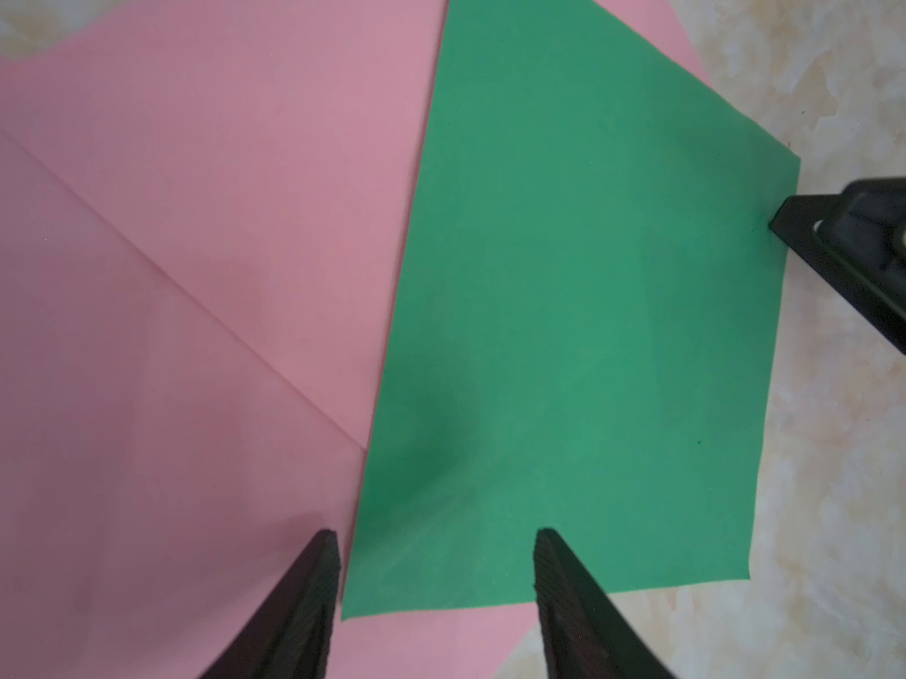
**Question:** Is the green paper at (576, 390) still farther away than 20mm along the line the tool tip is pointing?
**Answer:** yes

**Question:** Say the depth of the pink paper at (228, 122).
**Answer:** 89mm

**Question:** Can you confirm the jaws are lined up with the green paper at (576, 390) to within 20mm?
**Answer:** no

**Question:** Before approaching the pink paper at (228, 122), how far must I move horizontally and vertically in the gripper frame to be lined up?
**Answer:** 49mm to the left and 89mm up

